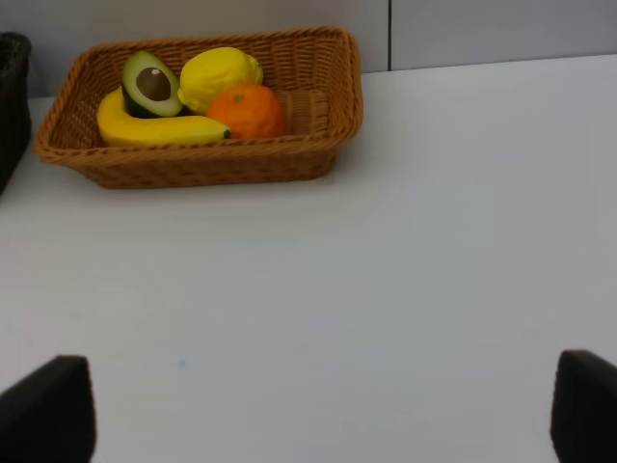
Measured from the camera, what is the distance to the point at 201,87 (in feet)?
1.87

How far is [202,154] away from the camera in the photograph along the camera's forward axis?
49.9cm

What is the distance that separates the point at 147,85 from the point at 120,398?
0.30 meters

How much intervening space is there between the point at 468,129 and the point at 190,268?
1.014ft

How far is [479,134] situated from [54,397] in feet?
1.78

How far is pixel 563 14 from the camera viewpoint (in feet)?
2.02

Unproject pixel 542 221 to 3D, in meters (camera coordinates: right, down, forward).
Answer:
(0.199, -0.011, 0.497)

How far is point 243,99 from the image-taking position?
1.766 ft

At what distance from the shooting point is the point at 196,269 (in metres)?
0.50

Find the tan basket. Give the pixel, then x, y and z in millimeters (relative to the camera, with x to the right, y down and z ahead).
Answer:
[194, 164], at (-103, -64, 527)

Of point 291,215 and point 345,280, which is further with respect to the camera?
point 291,215

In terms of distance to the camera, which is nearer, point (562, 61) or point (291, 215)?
point (291, 215)

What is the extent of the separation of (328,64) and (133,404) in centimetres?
39.5

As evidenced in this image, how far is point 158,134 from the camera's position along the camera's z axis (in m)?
0.54

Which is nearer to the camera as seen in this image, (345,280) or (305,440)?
(305,440)

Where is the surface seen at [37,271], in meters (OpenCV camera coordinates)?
(-0.240, 0.033, 0.520)

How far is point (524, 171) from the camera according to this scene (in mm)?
540

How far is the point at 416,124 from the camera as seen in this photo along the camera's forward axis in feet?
1.98
